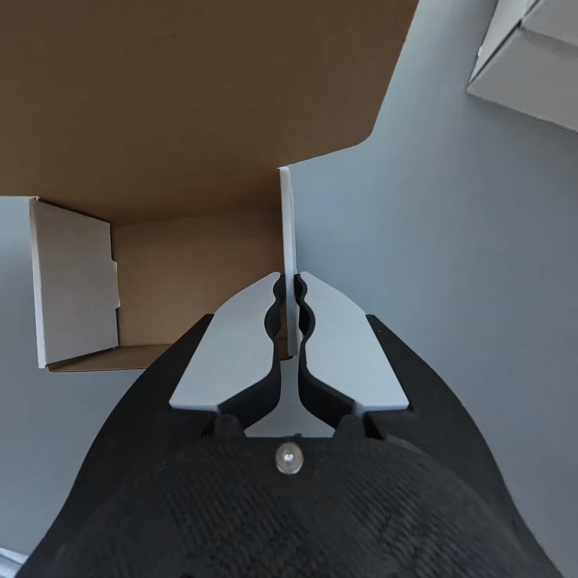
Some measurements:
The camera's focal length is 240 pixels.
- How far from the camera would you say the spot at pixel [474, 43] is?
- It's 0.220 m away.
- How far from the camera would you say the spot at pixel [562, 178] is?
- It's 0.212 m away.
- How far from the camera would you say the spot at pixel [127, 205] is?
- It's 0.158 m away.
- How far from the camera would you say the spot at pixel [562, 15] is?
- It's 0.151 m away.
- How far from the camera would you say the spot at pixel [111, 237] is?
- It's 0.197 m away.
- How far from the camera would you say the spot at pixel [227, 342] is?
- It's 0.083 m away.
